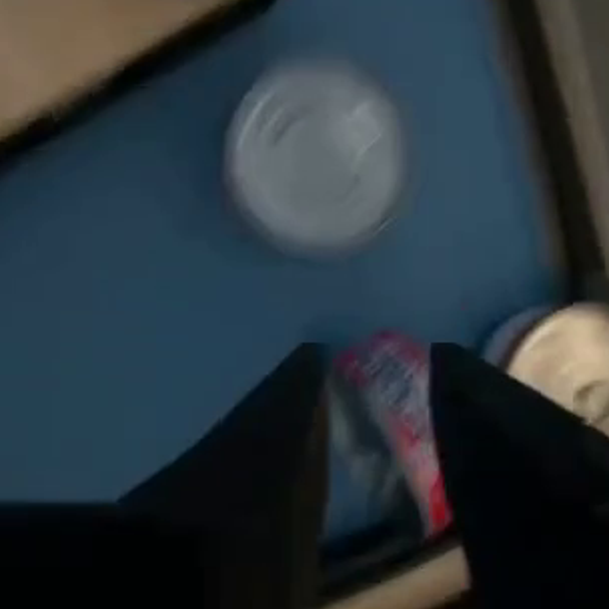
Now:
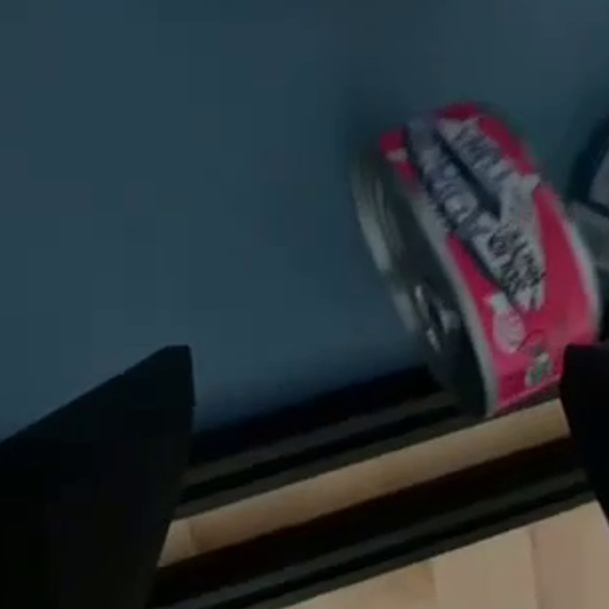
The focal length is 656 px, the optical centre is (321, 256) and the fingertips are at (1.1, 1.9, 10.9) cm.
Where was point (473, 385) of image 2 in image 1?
[413, 518]
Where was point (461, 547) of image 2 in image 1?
out of view
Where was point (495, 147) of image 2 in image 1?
[408, 354]
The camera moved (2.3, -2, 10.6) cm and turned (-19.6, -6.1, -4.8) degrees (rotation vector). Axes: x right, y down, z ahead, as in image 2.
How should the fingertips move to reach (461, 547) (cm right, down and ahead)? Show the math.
Match in image 1: out of view, so can't triangulate
Depth by eye ~ 25.5 cm
Right of the camera = (x - centre x) * depth / focal length = (461 - 321) * 25.5 / 656 = 5.4 cm
Down from the camera = (y - centre y) * depth / focal length = (547 - 256) * 25.5 / 656 = 11.3 cm
From the fingertips = (right, down, depth) - fingertips = (5.4, 11.3, 25.5) - (1.1, 1.9, 10.9) = (4.3, 9.4, 14.6) cm
Would closing now pinch that exact spot? no
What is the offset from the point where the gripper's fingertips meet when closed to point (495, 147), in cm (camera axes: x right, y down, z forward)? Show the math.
Match in image 1: (408, 354)
Lens distortion: small, but the parallax is too slight for a reliable depth
Depth by eye ~ 15.8 cm
Right of the camera = (x - centre x) * depth / focal length = (495 - 321) * 15.8 / 656 = 4.2 cm
Down from the camera = (y - centre y) * depth / focal length = (147 - 256) * 15.8 / 656 = -2.6 cm
From the fingertips = (right, down, depth) - fingertips = (4.2, -2.6, 15.8) - (1.1, 1.9, 10.9) = (3.1, -4.5, 4.9) cm
Would closing now pinch that exact spot? no
